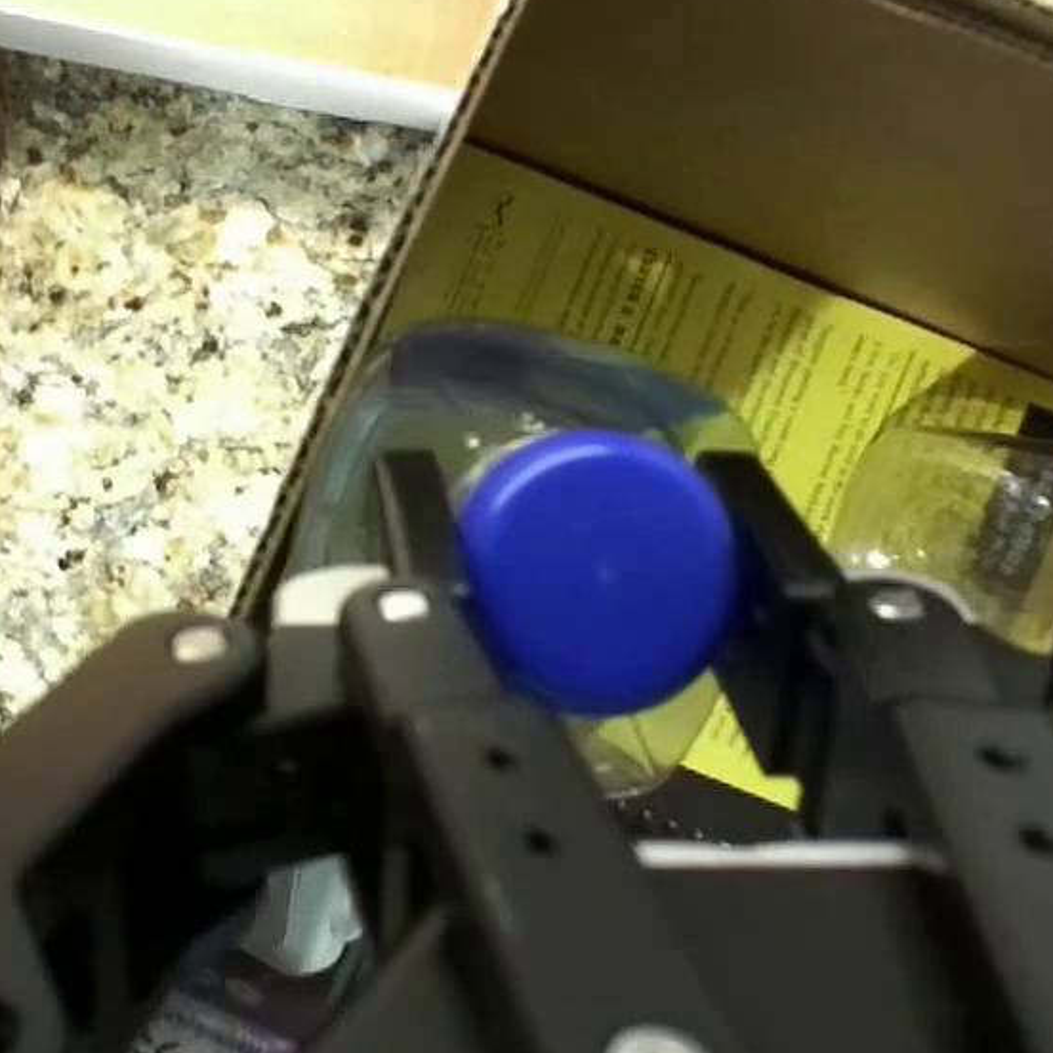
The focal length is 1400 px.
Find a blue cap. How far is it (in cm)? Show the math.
Location: (599, 546)
Edge pixels: (577, 431), (631, 712)
Apparent size = √((631 − 577)² + (712 − 431)²) = 286 px
Real size ≈ 3.1 cm
Distance from the camera = focal length × real size ÷ apparent size = 1400 × 3.1 ÷ 286 = 15.2 cm
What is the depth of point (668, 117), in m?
0.283
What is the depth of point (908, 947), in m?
0.088
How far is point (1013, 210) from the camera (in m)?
0.250
